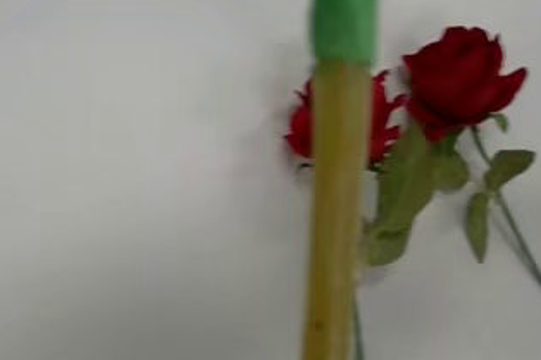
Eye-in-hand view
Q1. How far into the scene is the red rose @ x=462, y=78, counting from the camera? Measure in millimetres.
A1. about 503 millimetres

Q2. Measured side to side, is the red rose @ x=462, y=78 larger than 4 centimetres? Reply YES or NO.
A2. YES

